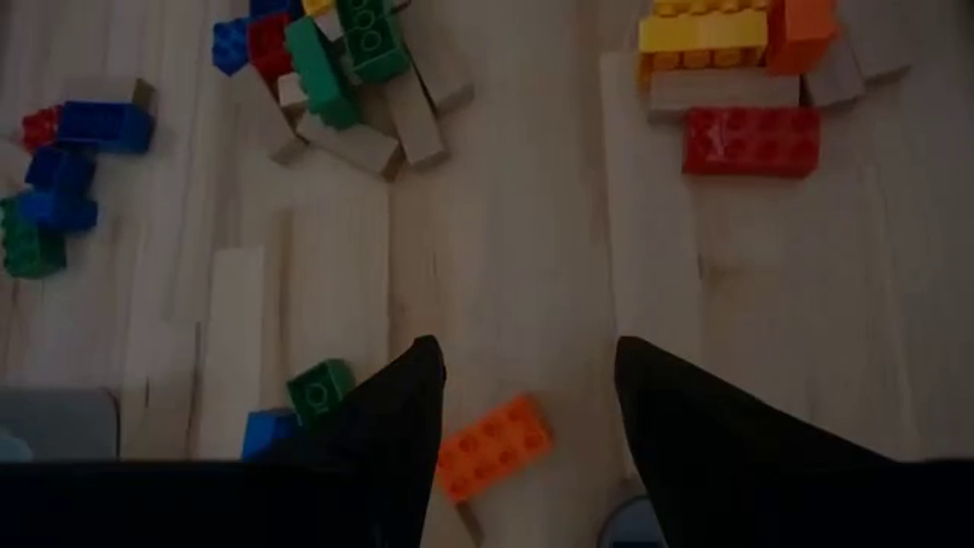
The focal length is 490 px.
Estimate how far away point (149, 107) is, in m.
0.385
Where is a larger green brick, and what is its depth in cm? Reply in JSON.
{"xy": [373, 35], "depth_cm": 30.3}
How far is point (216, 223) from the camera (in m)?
0.353
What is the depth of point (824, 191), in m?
0.264
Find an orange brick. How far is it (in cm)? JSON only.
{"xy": [506, 442], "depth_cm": 26.4}
